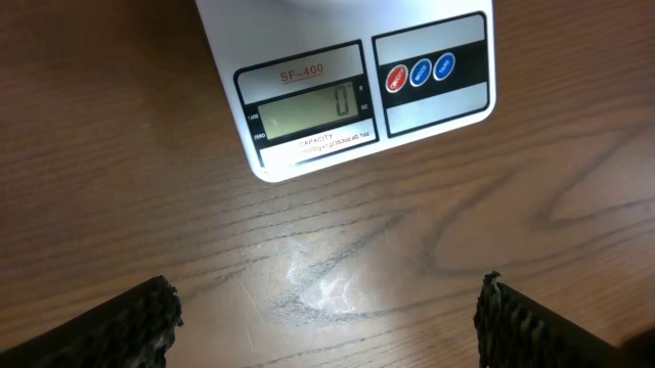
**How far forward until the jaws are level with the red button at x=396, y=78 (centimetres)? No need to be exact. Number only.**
12

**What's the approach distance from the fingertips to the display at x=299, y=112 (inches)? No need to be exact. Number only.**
4

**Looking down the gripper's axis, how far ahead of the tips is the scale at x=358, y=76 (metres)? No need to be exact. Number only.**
0.11

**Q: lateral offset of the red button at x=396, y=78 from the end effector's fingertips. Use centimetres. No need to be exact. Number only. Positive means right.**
+4

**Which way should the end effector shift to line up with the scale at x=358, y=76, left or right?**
right

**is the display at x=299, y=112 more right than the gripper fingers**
no

